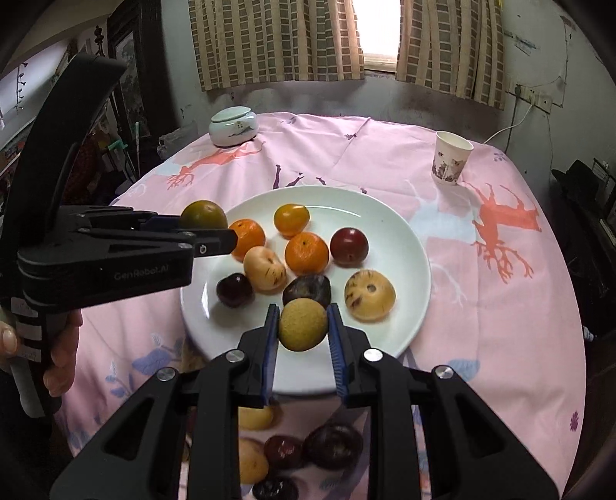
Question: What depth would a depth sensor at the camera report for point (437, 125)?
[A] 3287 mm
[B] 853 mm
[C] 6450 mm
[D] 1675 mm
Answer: B

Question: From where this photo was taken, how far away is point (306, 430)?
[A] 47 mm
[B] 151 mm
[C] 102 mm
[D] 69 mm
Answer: B

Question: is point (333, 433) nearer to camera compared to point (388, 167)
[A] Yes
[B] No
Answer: A

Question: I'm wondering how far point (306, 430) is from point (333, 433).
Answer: 27 mm.

